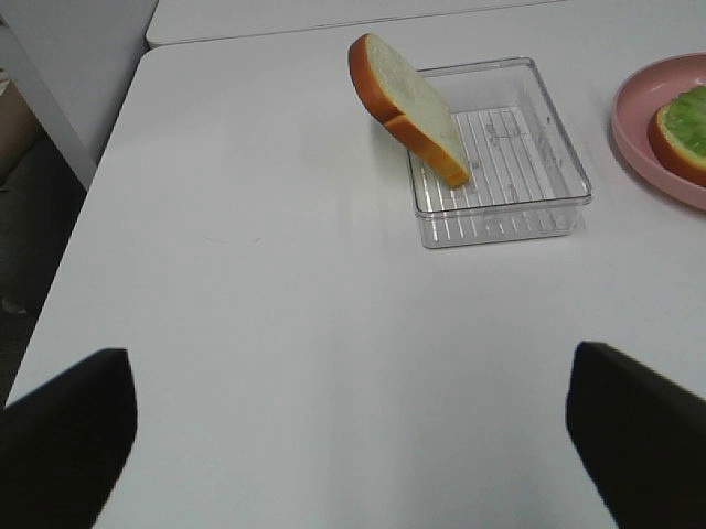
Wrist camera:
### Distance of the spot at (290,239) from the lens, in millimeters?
~469 millimeters

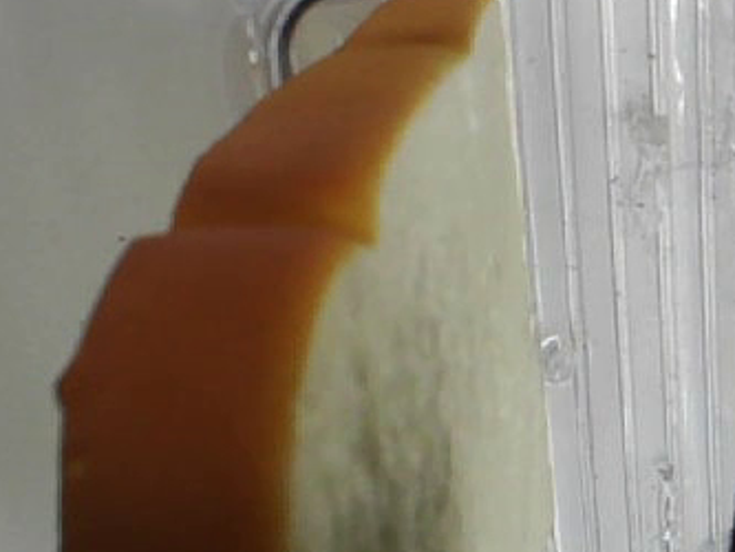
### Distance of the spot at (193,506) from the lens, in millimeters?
~82 millimeters

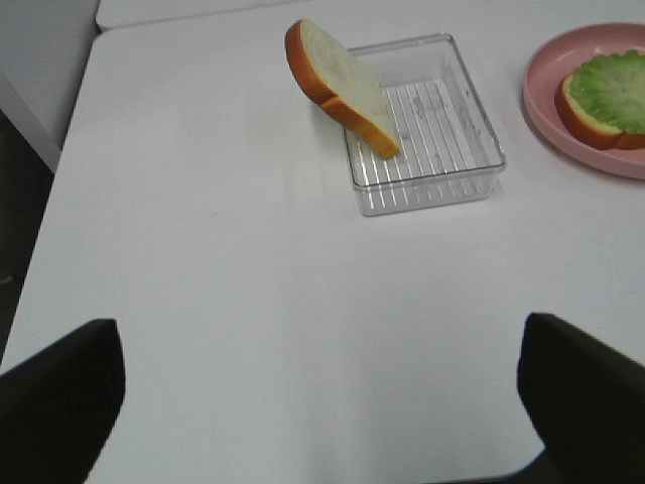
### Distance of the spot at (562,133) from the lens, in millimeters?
~454 millimeters

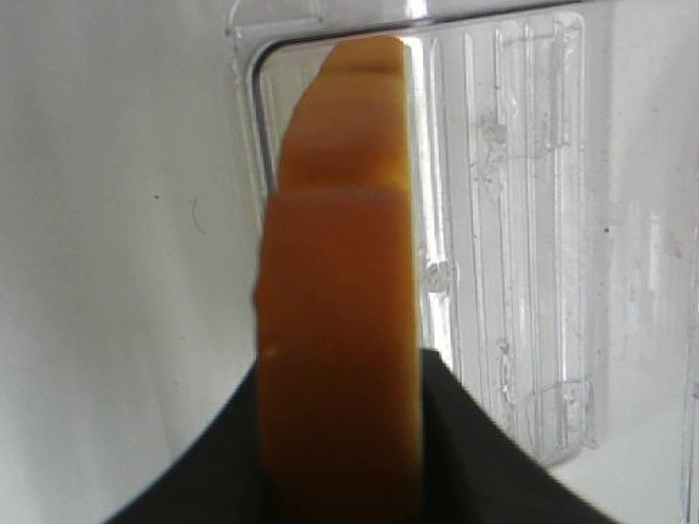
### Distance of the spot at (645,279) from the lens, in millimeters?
~275 millimeters

